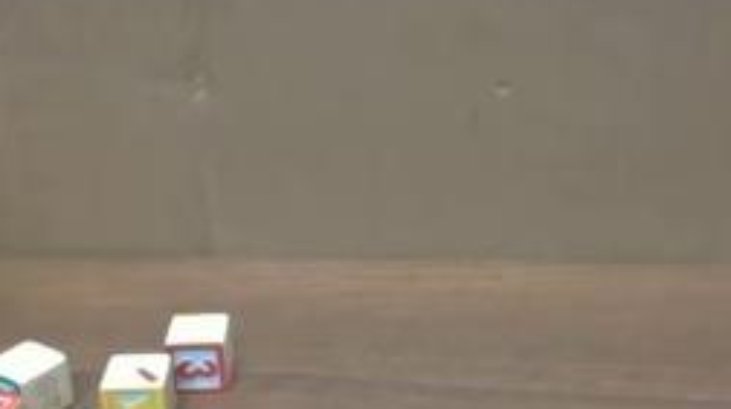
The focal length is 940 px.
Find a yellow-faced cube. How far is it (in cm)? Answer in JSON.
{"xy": [137, 372], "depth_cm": 45.0}
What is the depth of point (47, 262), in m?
0.66
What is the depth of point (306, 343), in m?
0.53
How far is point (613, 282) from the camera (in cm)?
58.5
